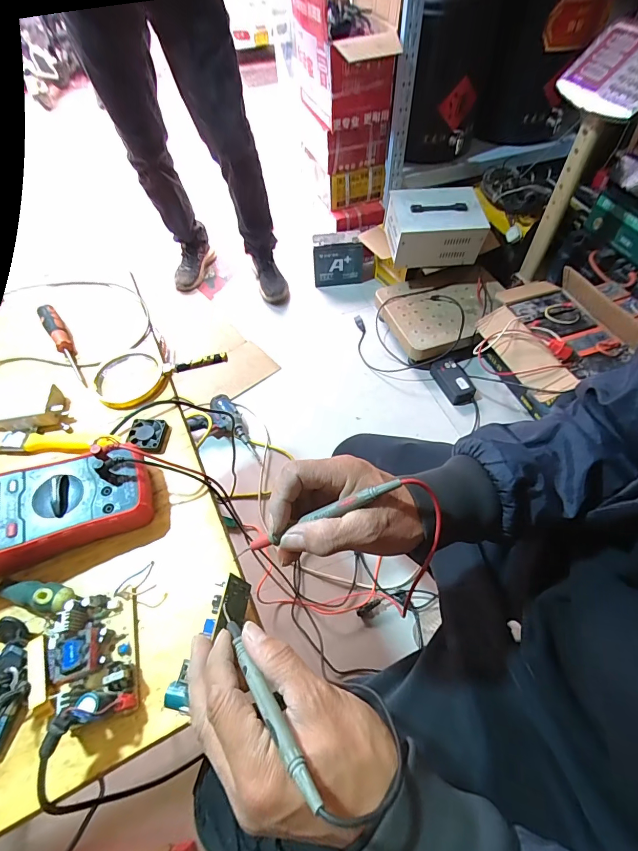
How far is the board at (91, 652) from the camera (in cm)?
31.5
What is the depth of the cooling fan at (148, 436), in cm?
45.7
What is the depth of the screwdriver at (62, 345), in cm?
53.4
